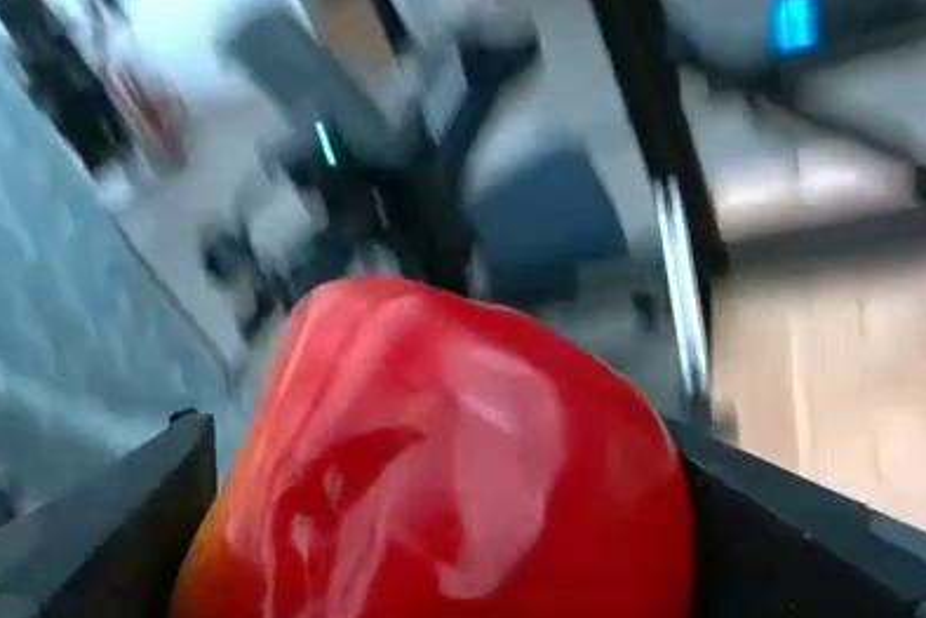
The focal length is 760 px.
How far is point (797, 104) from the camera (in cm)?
57.8
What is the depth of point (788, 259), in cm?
63.3
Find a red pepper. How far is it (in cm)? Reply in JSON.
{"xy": [438, 576], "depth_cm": 7.1}
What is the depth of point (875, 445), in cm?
47.6
